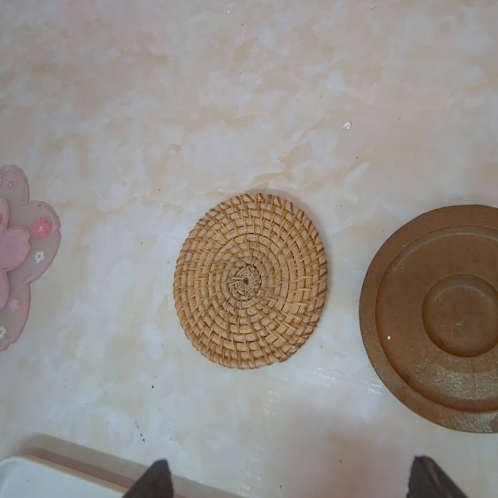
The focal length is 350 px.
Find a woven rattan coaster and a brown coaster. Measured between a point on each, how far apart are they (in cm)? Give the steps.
Woven rattan coaster: pixel (252, 261), depth ≈ 22.7 cm
Brown coaster: pixel (474, 304), depth ≈ 18.4 cm
Gap across the image ≈ 12.3 cm
Depth gap = 22.7 - 18.4 = 4.3 cm
Distance = √(gap across the image² + depth gap²) = √(12.3² + 4.3²) = 13.0 cm
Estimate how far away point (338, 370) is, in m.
0.205
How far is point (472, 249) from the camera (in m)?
0.187
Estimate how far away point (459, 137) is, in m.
0.209
